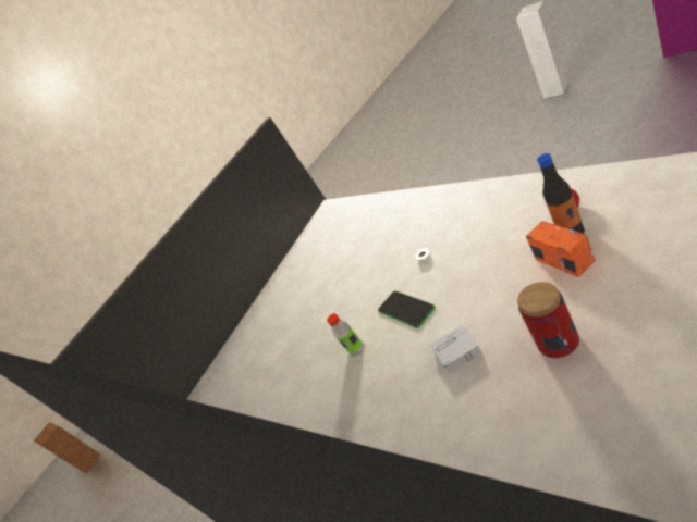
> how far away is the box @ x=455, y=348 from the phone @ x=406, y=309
approximately 23 centimetres
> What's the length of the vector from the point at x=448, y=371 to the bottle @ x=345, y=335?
approximately 28 centimetres
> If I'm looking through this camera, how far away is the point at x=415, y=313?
approximately 137 centimetres
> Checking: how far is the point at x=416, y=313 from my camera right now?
approximately 137 centimetres
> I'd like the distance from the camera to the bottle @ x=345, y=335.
approximately 134 centimetres
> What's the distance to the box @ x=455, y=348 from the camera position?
approximately 120 centimetres
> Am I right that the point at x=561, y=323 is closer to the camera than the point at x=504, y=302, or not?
yes
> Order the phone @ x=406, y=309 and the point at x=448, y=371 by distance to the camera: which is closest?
the point at x=448, y=371
